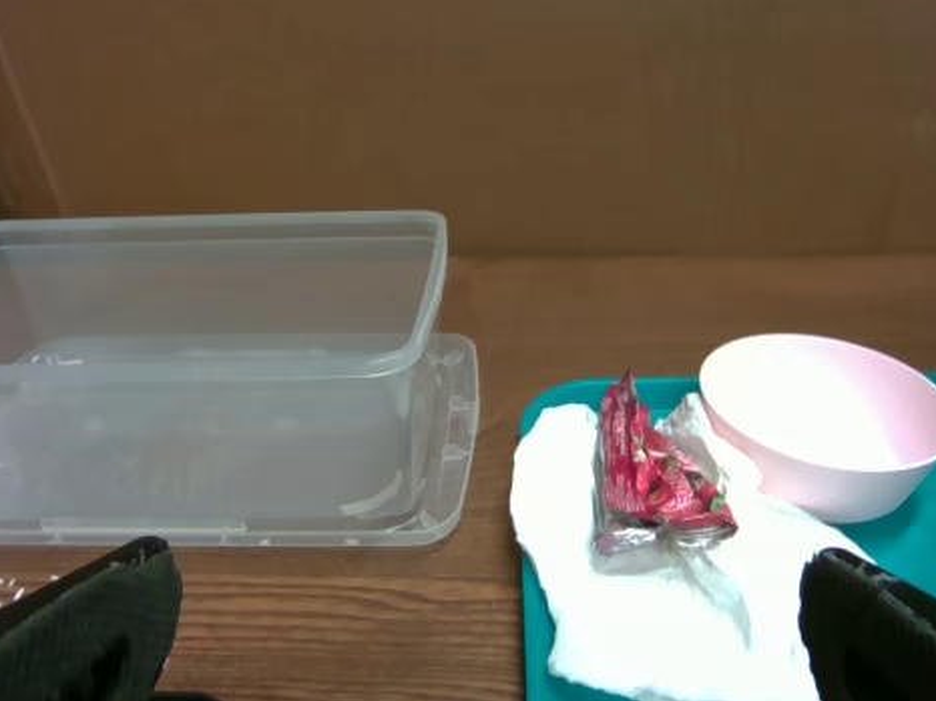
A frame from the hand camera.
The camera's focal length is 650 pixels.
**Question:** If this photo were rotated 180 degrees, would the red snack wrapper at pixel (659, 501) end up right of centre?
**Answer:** No

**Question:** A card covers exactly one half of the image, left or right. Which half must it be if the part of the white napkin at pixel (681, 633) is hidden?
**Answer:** Right

